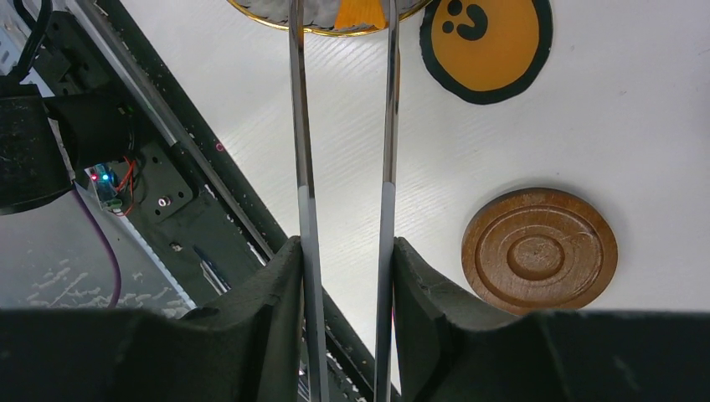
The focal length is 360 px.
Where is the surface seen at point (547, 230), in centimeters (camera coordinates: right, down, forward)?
(14.4, 2.1, 26.7)

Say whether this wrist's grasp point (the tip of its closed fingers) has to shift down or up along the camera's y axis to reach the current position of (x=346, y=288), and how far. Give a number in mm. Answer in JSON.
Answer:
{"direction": "down", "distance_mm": 66}

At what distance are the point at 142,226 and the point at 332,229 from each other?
21.1 cm

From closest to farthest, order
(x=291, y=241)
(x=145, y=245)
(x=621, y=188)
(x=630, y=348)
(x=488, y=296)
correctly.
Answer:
1. (x=630, y=348)
2. (x=291, y=241)
3. (x=621, y=188)
4. (x=488, y=296)
5. (x=145, y=245)

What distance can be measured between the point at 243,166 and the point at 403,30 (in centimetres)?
17.8

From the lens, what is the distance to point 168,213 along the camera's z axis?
1.179 feet

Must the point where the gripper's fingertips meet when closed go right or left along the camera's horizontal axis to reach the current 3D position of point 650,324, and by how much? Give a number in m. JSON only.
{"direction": "right", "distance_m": 0.029}

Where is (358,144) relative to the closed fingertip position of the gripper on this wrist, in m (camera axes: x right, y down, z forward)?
(0.006, -0.063, 0.142)

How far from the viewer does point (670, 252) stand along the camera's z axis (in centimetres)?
25.7

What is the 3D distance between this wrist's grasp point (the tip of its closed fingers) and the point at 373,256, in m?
0.181

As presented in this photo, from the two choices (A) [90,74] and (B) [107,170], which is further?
(B) [107,170]

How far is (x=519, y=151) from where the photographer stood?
0.260 metres

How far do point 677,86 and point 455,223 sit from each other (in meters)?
0.163

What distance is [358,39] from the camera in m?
0.263

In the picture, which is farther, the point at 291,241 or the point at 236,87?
the point at 236,87

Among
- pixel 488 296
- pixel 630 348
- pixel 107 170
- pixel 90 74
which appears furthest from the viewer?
pixel 107 170

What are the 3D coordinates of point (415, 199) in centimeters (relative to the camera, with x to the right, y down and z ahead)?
(5.1, -0.2, 29.6)

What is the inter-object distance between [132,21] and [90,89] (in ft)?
0.245

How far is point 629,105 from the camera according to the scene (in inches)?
9.14

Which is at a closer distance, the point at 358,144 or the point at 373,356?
the point at 358,144

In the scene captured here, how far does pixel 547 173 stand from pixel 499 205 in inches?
1.59

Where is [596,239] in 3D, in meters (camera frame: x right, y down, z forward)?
(0.175, 0.027, 0.258)

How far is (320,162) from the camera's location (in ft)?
1.007

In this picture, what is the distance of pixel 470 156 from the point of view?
0.271m

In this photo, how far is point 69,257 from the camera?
0.437 metres

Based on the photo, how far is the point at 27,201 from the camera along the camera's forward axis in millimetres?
241

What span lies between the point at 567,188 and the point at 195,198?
32.2 cm
